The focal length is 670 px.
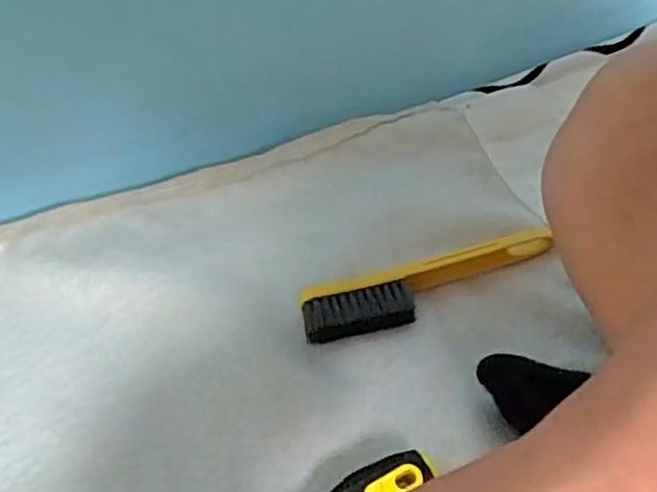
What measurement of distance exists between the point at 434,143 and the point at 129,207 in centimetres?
22.4

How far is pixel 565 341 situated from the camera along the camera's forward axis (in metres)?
0.394

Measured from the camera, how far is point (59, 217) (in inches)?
18.10

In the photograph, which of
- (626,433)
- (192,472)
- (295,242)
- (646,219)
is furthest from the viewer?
(295,242)

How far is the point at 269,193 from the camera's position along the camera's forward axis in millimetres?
483

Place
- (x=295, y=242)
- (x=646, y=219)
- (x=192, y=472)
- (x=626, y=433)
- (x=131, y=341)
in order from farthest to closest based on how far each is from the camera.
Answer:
1. (x=295, y=242)
2. (x=131, y=341)
3. (x=192, y=472)
4. (x=646, y=219)
5. (x=626, y=433)

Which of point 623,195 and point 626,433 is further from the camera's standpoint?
point 623,195

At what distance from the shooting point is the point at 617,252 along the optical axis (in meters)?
0.283

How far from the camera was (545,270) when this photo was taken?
427mm

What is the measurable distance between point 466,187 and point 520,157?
0.180ft

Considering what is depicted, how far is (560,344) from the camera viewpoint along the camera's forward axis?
1.292 ft

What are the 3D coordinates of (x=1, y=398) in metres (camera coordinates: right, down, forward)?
(-0.192, 0.089, 0.392)

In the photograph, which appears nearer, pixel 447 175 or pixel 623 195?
pixel 623 195

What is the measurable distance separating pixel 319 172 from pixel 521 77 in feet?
0.668

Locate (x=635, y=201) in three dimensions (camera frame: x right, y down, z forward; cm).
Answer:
(12.7, -1.9, 27.6)

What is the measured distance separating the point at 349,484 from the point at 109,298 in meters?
0.197

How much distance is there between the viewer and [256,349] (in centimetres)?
39.1

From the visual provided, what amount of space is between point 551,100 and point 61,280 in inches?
15.36

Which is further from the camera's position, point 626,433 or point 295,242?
point 295,242

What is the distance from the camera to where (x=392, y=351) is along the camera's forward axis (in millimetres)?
389

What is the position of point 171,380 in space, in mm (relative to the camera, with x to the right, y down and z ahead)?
(-90, 77, 385)

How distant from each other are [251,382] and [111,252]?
0.139 meters

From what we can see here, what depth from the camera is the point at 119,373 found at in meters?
0.392
